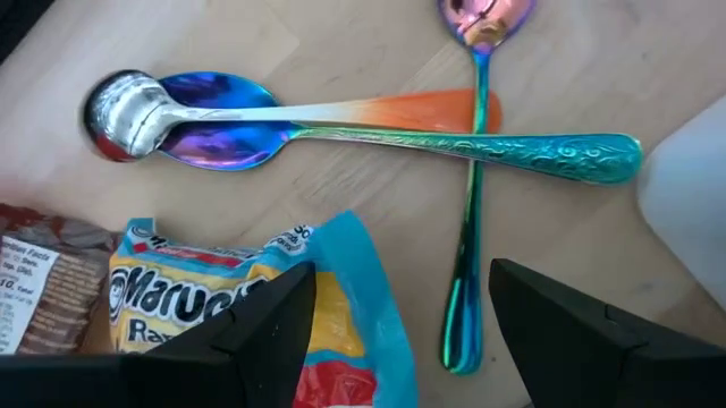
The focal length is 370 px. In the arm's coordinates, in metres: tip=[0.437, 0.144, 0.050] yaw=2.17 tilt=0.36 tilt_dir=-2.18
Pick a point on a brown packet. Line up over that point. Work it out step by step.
Brown packet: at (47, 288)
Going straight down, the gripper lands at: (405, 250)
Error right in the image ≈ -0.164 m
Error up in the image ≈ -0.018 m
Image right, in the arm's axes = (cos(yaw), sin(yaw)) = (cos(2.17), sin(2.17)) = (-0.564, 0.826)
Image up, in the arm's axes = (-sin(yaw), cos(yaw)) = (-0.826, -0.564)
Move = error right × image right + error up × image up = -0.164 × (-0.564, 0.826) + (-0.018) × (-0.826, -0.564) = (0.107, -0.125) m
Target = tip + move = (0.437, 0.144) + (0.107, -0.125) = (0.544, 0.019) m
Length of the move = √(0.107² + (-0.125)²) = 0.165 m
Lined up already (within 0.02 m)? 0.165 ≥ 0.02, so no
